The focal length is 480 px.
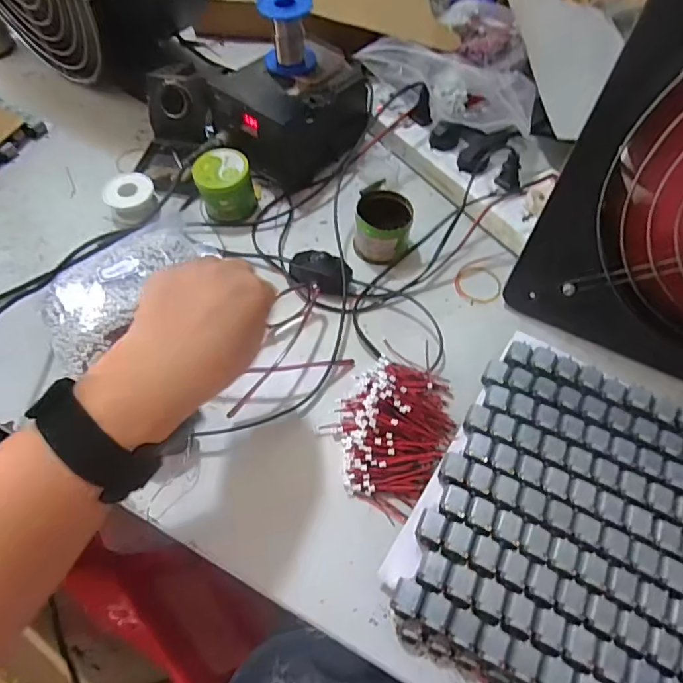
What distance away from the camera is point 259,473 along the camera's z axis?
0.394m

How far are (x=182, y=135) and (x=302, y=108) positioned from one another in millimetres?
161

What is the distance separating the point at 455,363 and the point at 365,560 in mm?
188

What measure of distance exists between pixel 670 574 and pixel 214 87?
0.573 metres

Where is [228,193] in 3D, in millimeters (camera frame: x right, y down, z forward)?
(-116, -152, 491)

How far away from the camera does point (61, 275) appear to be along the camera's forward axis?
44.2 centimetres

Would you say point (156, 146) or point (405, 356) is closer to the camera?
point (405, 356)

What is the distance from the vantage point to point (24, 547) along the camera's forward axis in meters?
0.232

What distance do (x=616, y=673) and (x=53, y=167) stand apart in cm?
70.7

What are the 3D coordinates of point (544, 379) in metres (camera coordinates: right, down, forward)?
(0.168, 0.032, 0.396)

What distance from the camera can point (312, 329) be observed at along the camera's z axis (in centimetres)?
45.7

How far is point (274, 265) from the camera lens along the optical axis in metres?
0.492

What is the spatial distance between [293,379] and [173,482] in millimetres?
130

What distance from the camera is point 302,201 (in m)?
0.535

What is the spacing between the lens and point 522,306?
1.498ft

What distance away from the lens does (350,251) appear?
1.657ft

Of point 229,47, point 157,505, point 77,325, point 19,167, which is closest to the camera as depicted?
point 157,505

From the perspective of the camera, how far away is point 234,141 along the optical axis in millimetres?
525

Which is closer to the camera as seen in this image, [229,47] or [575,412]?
[575,412]

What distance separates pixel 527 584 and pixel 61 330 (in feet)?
1.364

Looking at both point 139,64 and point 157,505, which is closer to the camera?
point 157,505

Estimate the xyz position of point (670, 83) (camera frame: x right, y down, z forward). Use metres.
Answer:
(0.199, -0.155, 0.287)

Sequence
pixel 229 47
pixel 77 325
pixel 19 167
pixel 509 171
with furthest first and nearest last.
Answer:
pixel 229 47 → pixel 19 167 → pixel 509 171 → pixel 77 325
